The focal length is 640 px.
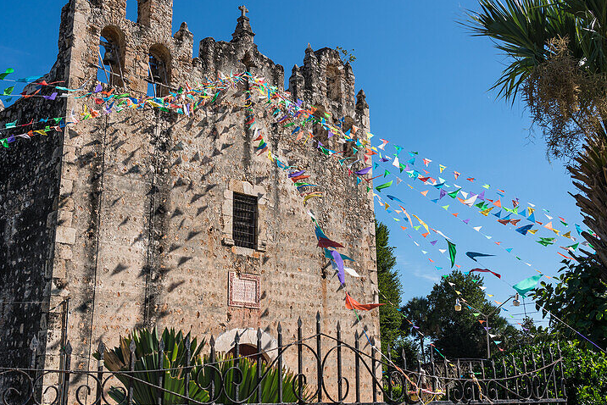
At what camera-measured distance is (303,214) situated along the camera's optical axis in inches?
489

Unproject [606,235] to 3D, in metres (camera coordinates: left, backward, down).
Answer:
(-3.48, -7.29, 0.37)

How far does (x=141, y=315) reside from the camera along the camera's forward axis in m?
9.57

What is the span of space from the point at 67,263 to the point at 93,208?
0.92 metres

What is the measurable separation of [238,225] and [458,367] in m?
7.62

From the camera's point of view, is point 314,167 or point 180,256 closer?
point 180,256

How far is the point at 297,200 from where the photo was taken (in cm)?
1242

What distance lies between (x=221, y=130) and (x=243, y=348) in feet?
12.6

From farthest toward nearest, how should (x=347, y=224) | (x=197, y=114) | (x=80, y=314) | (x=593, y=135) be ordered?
(x=347, y=224) → (x=197, y=114) → (x=80, y=314) → (x=593, y=135)

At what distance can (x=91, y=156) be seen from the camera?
9.56m

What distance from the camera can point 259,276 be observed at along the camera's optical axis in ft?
36.9

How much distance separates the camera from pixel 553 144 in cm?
762

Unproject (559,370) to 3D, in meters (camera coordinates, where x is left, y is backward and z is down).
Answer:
(-1.96, -4.92, 1.29)

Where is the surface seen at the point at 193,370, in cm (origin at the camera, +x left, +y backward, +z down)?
(74, -434, 113)

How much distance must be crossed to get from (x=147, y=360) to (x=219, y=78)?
25.2ft

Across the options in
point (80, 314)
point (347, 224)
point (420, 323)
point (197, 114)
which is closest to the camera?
point (80, 314)

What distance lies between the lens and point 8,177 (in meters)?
10.1

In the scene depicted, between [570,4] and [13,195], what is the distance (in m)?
8.43

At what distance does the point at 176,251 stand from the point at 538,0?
641 cm

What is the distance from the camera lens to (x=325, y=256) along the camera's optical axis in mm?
12526

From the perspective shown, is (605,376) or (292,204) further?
(292,204)

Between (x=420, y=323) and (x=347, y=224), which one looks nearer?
(x=347, y=224)

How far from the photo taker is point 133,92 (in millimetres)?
10325
